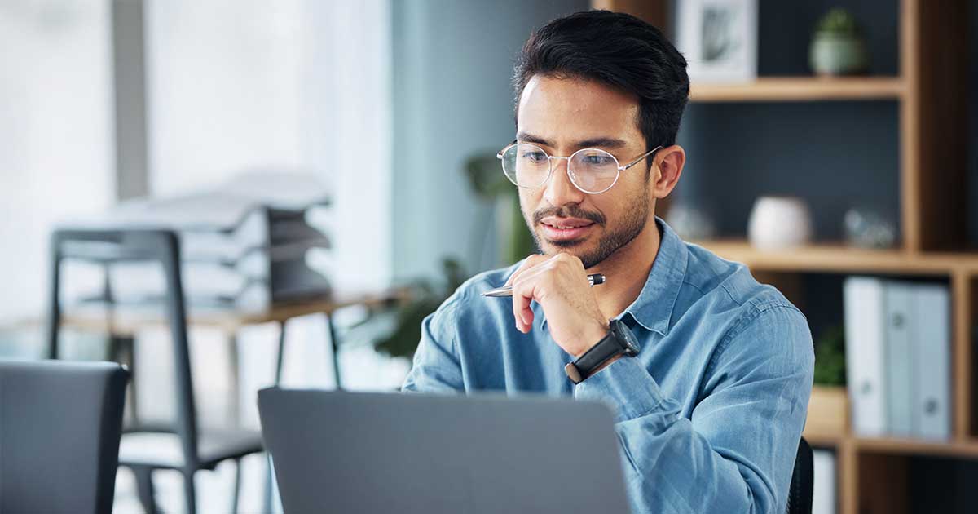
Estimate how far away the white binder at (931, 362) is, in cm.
278.3
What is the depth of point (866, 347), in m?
2.846
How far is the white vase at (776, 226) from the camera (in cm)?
292.2
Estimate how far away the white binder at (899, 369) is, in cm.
281.4
